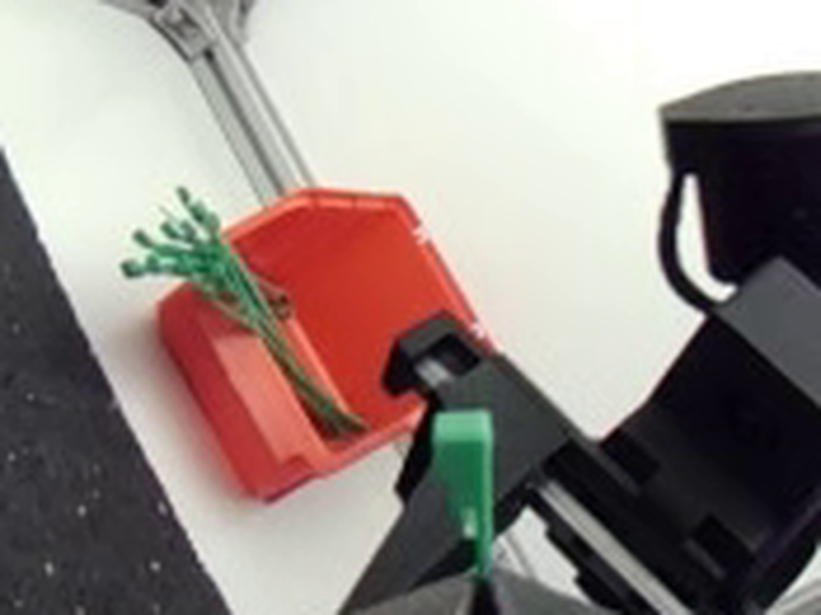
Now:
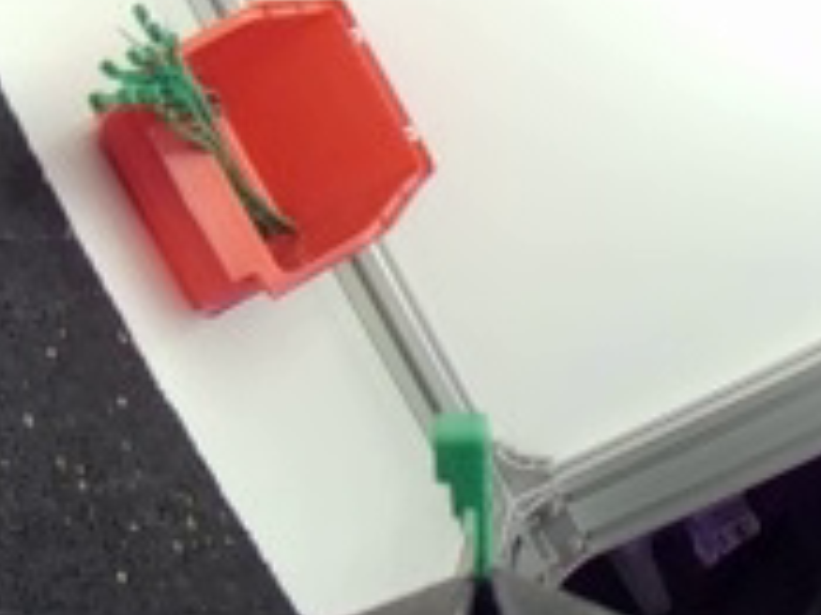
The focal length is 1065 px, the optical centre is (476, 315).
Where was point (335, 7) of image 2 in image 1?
[397, 205]
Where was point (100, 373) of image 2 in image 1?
[133, 537]
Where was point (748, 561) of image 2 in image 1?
out of view
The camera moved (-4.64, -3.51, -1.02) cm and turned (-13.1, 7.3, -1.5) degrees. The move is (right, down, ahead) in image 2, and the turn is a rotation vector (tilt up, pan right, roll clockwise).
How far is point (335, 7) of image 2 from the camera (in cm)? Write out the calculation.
Match in image 1: (397, 205)
Lens distortion: too large to triangulate
Depth by eye ~ 71.4 cm
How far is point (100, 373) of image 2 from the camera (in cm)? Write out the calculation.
Match in image 1: (133, 537)
Lens distortion: too large to triangulate
Depth by eye ~ 46.1 cm
